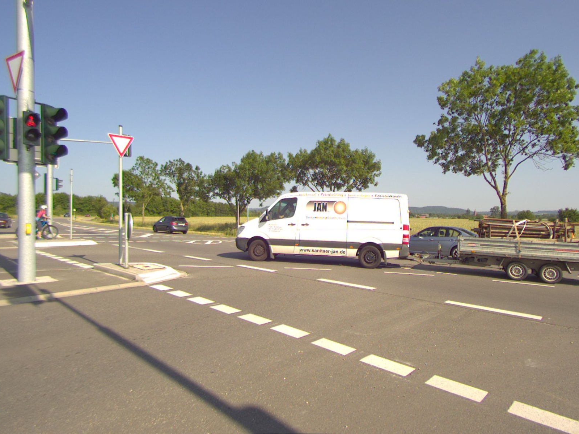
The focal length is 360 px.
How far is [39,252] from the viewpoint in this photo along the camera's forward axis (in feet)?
38.7

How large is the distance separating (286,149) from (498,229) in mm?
24955

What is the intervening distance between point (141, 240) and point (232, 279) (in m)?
12.4

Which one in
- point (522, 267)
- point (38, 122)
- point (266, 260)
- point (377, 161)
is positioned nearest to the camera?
point (38, 122)

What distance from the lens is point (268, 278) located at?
26.3 feet

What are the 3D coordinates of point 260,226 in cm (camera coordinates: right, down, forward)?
(-96, 32, 1187)

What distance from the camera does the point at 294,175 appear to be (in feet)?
116

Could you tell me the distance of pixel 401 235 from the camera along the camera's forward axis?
35.2 feet

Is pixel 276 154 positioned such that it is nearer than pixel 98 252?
No

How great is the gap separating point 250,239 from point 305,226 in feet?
6.30

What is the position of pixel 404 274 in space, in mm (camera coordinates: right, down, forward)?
(3057, 1476, 9421)

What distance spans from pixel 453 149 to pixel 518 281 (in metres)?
21.6

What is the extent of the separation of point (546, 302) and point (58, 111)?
10.3m

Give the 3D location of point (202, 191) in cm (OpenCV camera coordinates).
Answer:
(-1149, -328, 4748)

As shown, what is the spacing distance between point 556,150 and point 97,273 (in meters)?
27.8

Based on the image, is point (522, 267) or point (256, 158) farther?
point (256, 158)

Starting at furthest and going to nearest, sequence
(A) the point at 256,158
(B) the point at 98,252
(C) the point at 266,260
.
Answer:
(A) the point at 256,158
(B) the point at 98,252
(C) the point at 266,260

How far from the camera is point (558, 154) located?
896 inches

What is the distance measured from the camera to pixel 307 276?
28.0 ft

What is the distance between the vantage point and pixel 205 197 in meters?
51.5

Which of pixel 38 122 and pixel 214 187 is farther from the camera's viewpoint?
pixel 214 187

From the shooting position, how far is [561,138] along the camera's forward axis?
20.2 m

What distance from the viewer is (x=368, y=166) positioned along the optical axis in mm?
33681
